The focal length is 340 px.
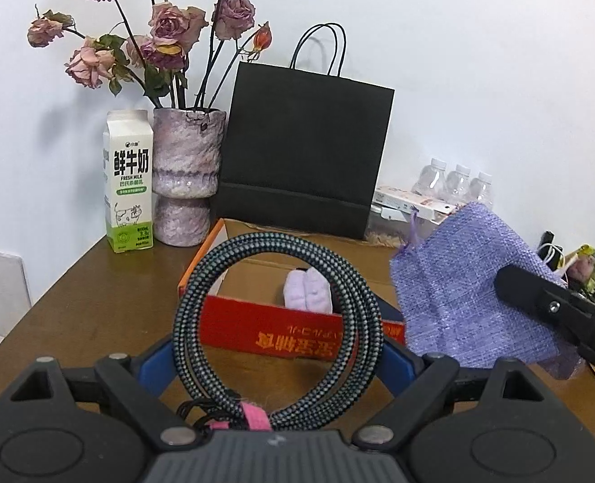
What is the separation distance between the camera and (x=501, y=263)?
0.505ft

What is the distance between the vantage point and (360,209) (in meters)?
0.562

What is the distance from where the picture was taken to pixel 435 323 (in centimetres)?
18.3

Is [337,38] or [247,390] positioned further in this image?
[337,38]

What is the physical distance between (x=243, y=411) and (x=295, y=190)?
46.8 cm

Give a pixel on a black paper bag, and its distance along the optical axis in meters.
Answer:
(303, 153), 0.529 meters

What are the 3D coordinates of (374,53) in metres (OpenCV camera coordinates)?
(0.153, -0.364, 0.568)

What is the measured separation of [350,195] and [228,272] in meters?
0.236

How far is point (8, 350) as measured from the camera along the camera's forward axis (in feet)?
0.851

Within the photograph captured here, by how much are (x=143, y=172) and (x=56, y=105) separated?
34.2 cm

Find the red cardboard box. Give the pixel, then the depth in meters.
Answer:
[280, 336], 0.350 meters

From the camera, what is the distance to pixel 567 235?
734 mm

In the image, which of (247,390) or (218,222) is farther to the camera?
(218,222)

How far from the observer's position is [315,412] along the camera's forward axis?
0.115 m

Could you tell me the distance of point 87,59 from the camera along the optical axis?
13.22 inches

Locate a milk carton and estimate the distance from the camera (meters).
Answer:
(129, 180), 0.482 meters

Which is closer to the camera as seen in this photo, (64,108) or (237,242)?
(237,242)

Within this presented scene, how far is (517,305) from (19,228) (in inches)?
38.35

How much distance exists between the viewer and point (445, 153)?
0.648 metres

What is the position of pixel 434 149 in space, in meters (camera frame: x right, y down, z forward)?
(0.286, -0.194, 0.645)

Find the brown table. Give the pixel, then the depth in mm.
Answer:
(90, 306), 372 mm

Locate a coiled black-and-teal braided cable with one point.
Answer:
(188,338)

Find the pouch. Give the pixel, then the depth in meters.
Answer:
(461, 288), 0.173 meters
